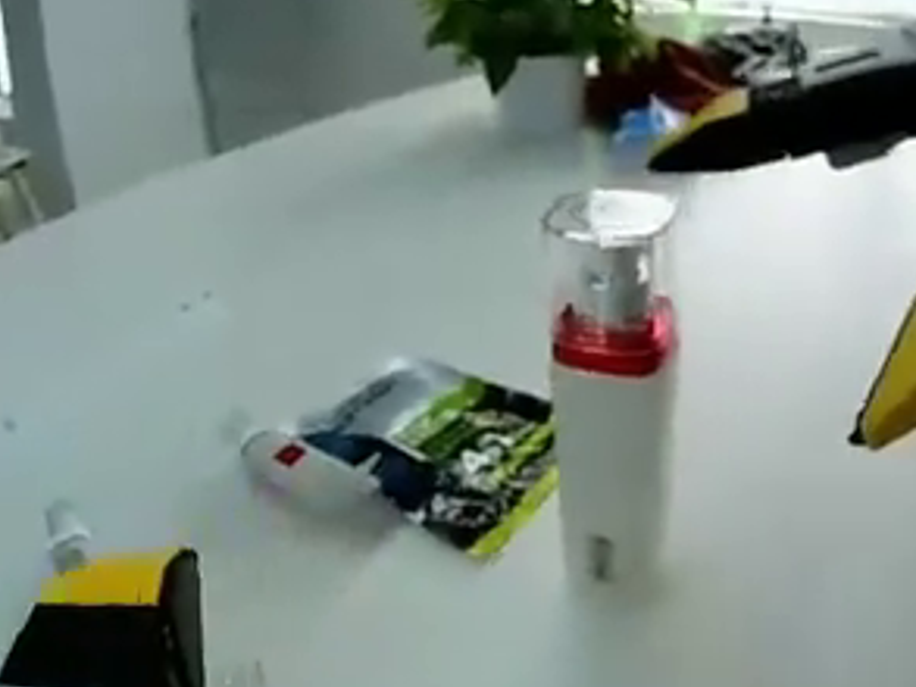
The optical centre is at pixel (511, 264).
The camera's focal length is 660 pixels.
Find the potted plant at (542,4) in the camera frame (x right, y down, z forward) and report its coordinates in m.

(-0.021, -0.371, 0.858)

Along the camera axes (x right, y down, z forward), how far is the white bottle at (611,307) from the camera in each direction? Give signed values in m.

(0.016, 0.010, 0.202)

